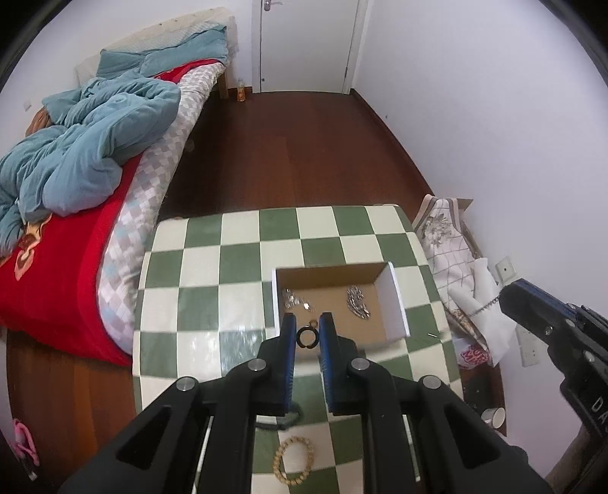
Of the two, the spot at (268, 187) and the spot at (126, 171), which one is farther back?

That's the spot at (268, 187).

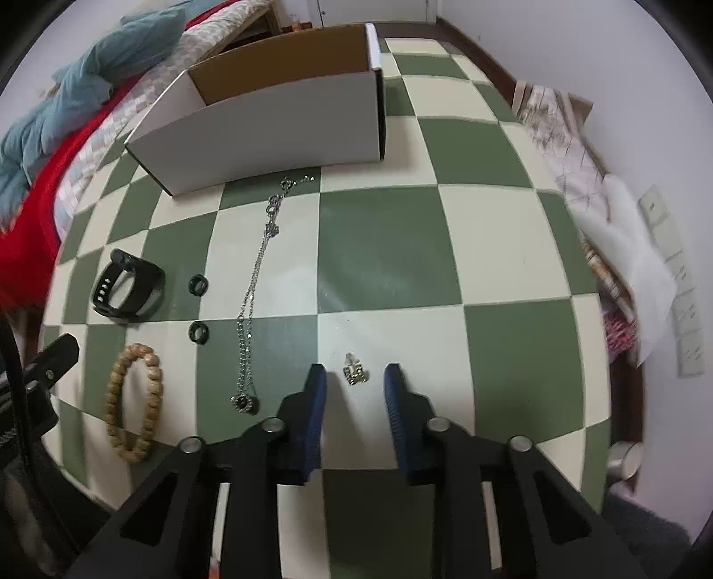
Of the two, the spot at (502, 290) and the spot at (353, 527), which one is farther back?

That's the spot at (502, 290).

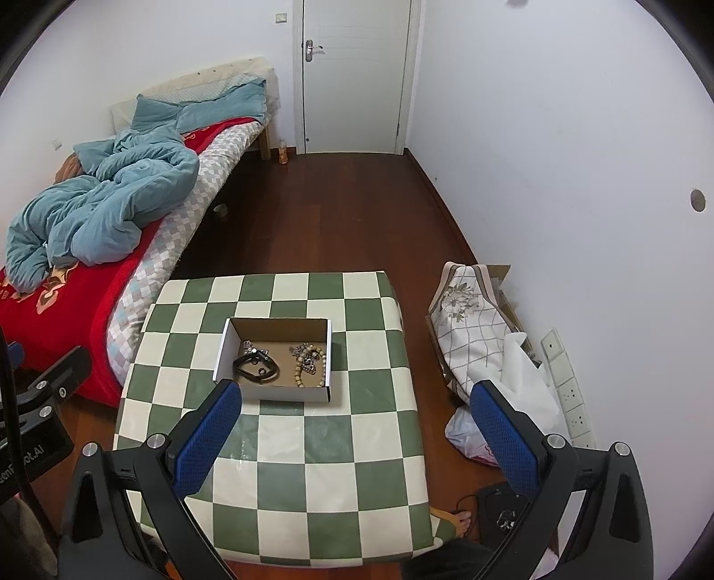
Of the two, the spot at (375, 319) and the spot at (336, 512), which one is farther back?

That's the spot at (375, 319).

